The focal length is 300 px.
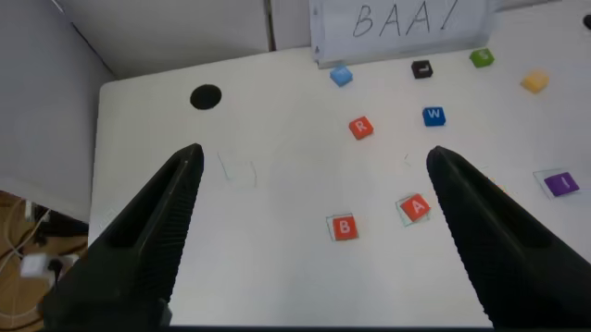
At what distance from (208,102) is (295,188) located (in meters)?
0.23

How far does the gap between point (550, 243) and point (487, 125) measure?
0.52 meters

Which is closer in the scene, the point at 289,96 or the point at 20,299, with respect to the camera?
the point at 289,96

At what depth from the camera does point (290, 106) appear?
542 millimetres

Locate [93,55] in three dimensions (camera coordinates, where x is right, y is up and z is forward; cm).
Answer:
(-39.5, 21.5, 57.1)

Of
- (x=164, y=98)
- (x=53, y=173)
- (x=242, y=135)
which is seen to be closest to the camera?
(x=53, y=173)

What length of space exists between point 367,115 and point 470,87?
0.20 metres

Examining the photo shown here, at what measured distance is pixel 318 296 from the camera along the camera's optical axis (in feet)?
1.34

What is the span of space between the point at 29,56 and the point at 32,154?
0.15 metres

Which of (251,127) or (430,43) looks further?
(430,43)

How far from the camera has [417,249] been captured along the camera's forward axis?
43.4cm

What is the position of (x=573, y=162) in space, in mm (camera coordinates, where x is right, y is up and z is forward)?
(450, 6, 488)

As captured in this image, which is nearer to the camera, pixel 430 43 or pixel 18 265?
pixel 430 43

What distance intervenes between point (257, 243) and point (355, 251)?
0.14 metres

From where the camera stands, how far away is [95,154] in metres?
0.51

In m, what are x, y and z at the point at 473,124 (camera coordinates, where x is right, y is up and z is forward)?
(0.309, 0.072, 0.520)

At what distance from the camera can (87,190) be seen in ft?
1.55

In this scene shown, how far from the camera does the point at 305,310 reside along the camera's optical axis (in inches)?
15.83

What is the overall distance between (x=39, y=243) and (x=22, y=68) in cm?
113.8

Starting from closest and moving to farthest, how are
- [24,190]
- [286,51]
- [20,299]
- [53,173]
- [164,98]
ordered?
[24,190] < [53,173] < [164,98] < [286,51] < [20,299]

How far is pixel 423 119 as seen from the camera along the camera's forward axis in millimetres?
524

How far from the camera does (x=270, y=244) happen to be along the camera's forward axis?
1.444ft

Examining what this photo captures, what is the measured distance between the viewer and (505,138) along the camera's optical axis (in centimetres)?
50.8
